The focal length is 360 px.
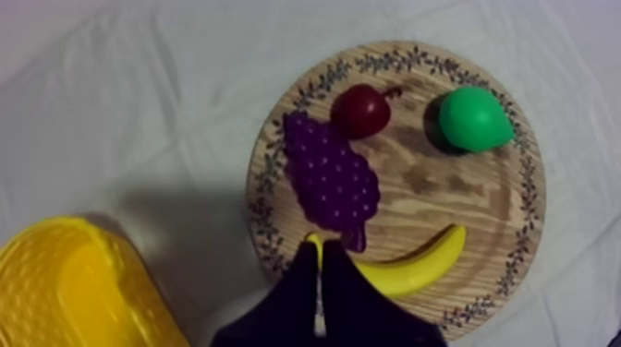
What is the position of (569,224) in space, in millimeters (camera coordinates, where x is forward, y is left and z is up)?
(355, -322, -60)

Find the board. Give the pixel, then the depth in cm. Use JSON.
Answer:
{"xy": [480, 212], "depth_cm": 35.4}

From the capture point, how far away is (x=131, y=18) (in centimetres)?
37.3

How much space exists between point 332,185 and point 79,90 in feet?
1.074

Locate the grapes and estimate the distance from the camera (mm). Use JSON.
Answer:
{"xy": [331, 177], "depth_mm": 306}

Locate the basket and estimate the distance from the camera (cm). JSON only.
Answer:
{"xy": [64, 285], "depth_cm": 33.4}

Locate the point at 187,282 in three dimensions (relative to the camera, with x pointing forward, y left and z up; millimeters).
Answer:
(343, 127, -110)

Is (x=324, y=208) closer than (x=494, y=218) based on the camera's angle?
Yes

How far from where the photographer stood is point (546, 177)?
361mm

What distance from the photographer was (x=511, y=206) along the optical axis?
35.0cm

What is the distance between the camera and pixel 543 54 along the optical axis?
37.9cm

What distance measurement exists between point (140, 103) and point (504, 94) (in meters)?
0.411

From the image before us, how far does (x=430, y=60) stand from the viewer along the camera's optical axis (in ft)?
1.183

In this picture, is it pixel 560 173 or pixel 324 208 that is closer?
pixel 324 208

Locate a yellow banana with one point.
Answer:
(320, 264)

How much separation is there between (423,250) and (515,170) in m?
0.140

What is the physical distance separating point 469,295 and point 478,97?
0.672 feet

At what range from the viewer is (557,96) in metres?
0.373

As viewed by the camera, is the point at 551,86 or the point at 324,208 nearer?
the point at 324,208

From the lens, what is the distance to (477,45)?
377 millimetres

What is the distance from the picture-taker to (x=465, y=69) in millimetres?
360
